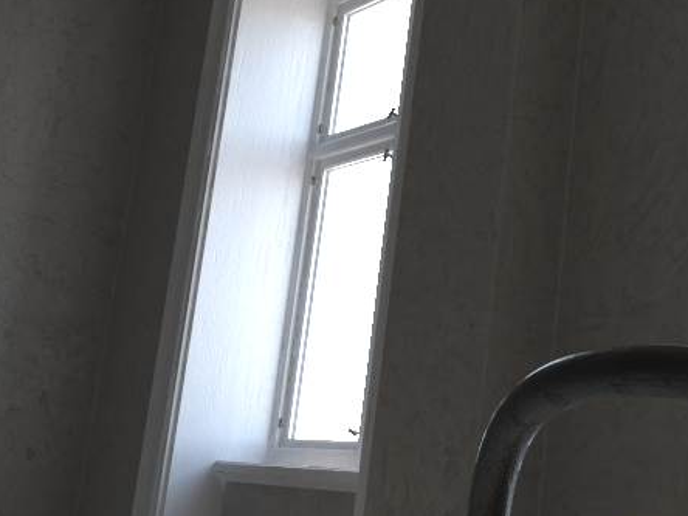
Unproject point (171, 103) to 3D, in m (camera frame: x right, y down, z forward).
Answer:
(-0.71, -0.65, 5.87)

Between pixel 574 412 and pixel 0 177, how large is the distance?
3.31 meters

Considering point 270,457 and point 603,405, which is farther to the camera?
point 270,457

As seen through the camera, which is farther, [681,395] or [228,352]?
[228,352]

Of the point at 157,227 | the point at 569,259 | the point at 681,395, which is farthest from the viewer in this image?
the point at 157,227

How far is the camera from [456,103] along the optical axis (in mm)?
3513

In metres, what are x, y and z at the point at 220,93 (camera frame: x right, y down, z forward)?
(-0.46, -0.63, 5.36)

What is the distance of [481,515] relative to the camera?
0.75 m

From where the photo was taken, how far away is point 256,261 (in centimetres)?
536

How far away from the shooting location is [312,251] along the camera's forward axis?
5.39 m

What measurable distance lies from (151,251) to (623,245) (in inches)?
116

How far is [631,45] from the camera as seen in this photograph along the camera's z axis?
3240mm

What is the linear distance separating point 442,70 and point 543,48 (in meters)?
0.34

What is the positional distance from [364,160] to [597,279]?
2.13m

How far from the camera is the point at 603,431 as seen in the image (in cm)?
308

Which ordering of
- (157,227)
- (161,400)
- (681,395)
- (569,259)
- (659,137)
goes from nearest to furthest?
1. (681,395)
2. (659,137)
3. (569,259)
4. (161,400)
5. (157,227)

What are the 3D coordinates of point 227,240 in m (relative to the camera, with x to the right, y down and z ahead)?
(-0.43, -0.07, 5.31)

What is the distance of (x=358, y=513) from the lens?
12.7ft

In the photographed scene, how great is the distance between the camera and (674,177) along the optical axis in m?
3.02

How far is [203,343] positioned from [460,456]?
2.17 metres

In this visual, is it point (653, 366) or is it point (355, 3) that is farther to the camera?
point (355, 3)

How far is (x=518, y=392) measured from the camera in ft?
2.26

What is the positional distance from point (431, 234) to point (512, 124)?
0.38 metres
